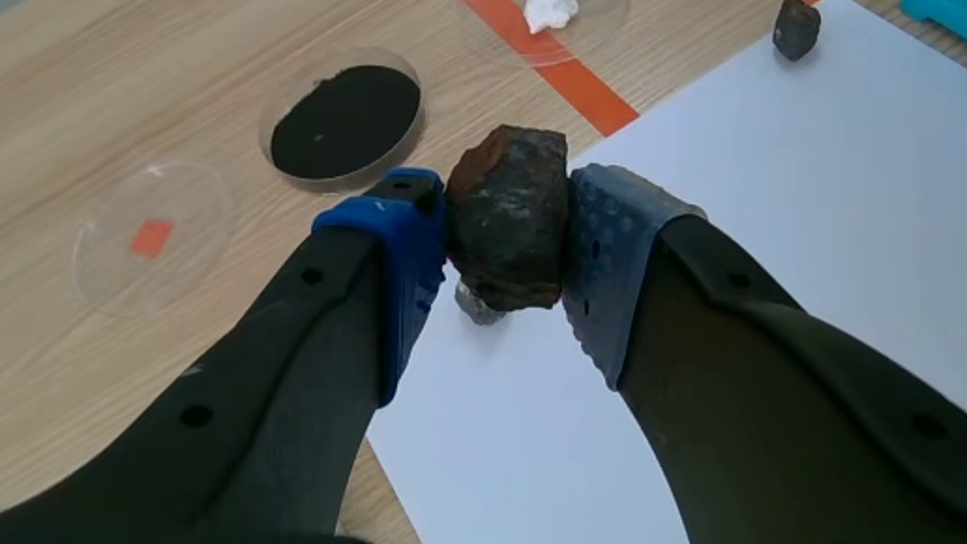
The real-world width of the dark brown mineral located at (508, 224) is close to 23 millimeters.
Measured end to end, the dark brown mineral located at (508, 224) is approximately 37 millimeters.
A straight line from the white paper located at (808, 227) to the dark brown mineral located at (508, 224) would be 205 millimeters long.
